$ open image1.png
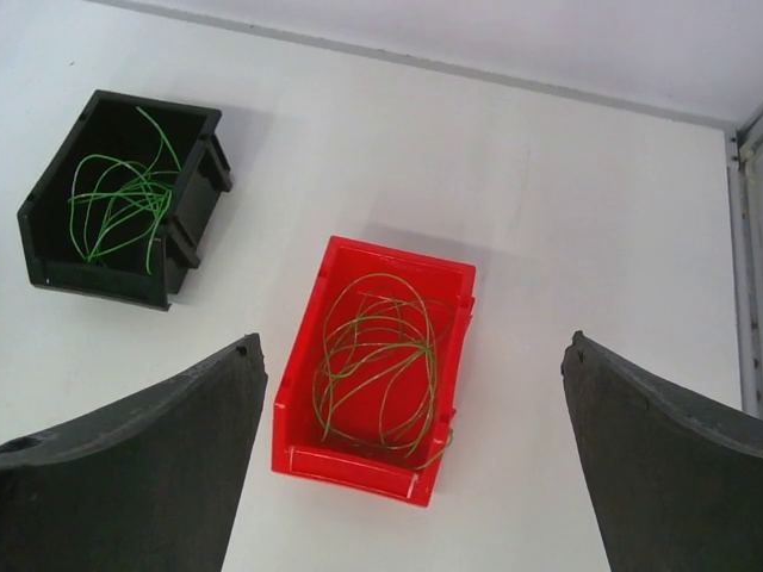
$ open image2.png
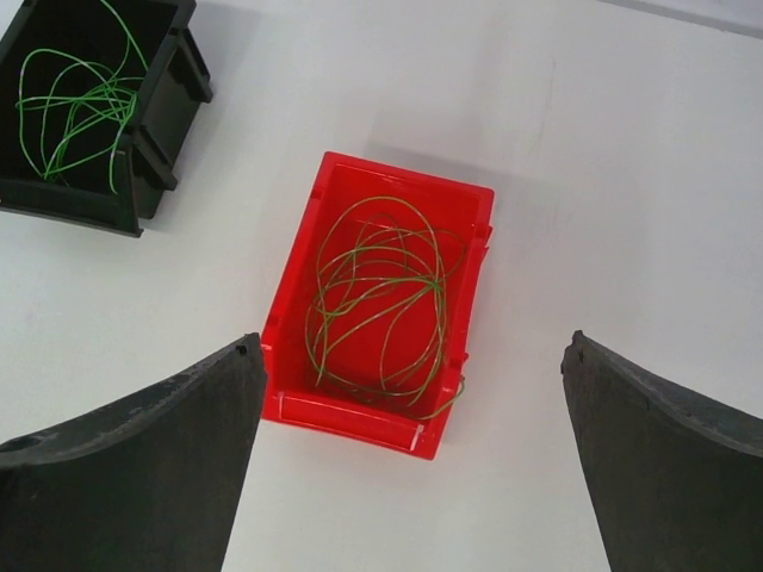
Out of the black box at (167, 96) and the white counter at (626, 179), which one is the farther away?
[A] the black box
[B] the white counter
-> B
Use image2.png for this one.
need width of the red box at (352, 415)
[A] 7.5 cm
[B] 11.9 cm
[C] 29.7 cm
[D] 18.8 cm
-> B
